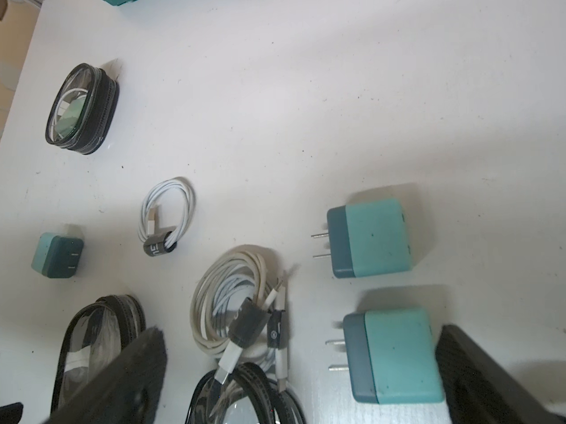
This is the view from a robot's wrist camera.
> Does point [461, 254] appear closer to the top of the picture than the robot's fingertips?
yes
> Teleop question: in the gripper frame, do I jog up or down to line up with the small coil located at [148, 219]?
down
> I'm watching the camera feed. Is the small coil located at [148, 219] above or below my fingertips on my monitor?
above
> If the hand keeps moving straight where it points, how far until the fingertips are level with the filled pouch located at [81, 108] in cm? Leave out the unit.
29.9
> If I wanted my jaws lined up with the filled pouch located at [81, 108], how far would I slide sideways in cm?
26.5 left
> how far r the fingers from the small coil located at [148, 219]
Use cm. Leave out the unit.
25.7
